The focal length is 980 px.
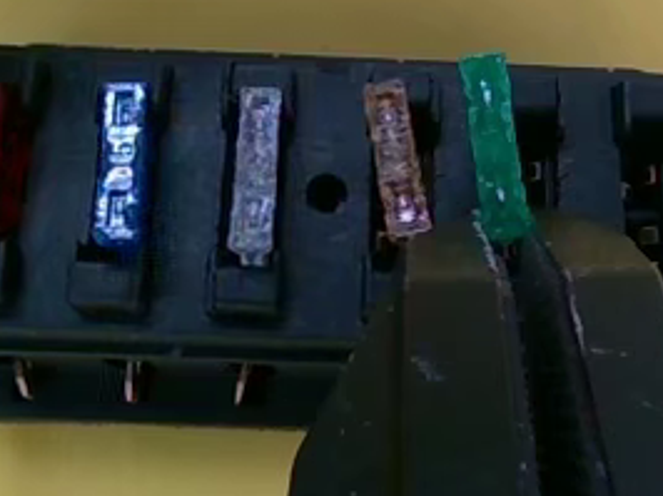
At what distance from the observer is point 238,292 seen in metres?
0.11

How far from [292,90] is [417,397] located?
0.06 metres

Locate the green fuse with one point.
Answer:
(487, 143)

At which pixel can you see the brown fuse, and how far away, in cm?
(395, 158), 11.1 cm

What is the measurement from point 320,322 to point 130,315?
0.84 inches

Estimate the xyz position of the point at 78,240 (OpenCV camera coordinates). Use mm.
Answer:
(-29, -1, 117)

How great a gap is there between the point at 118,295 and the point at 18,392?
26mm

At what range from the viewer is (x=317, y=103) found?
119 mm

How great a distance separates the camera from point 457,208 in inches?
4.48

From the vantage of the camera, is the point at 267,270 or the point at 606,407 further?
the point at 267,270

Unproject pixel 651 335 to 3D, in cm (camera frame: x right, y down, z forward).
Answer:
(2.3, 0.6, 7.1)

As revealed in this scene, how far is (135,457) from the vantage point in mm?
134

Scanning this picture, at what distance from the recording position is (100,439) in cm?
13.4

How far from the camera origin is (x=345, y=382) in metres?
0.07

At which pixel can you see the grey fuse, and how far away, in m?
(252, 170), 0.115 m

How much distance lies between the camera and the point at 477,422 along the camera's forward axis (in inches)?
2.53

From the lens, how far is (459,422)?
0.211 ft

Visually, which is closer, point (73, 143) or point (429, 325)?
point (429, 325)

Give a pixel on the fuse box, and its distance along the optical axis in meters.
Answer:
(320, 220), 0.116 meters

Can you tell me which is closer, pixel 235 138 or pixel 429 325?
pixel 429 325
